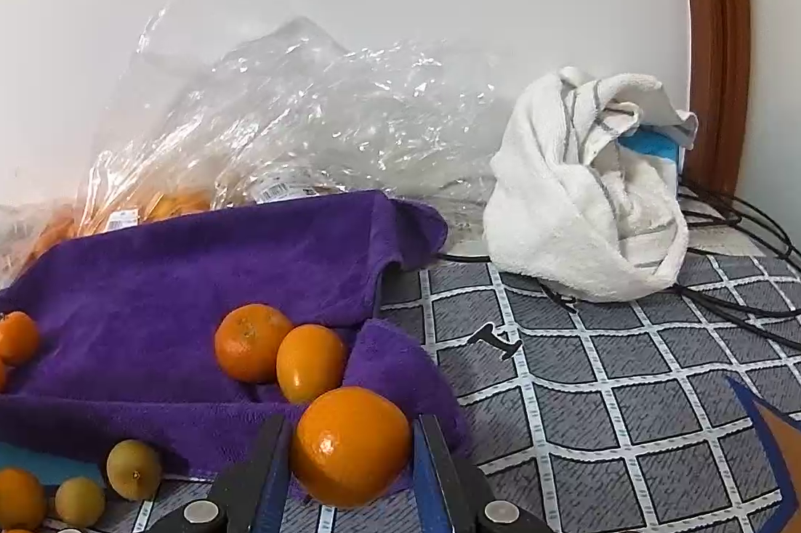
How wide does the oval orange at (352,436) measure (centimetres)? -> 2.8 cm.
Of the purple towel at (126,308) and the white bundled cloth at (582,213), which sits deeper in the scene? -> The purple towel.
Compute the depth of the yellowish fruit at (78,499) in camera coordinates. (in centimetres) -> 16.1 cm.
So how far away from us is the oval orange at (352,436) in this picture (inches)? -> 4.1 in.
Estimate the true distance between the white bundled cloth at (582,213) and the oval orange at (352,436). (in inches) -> 7.0 in.
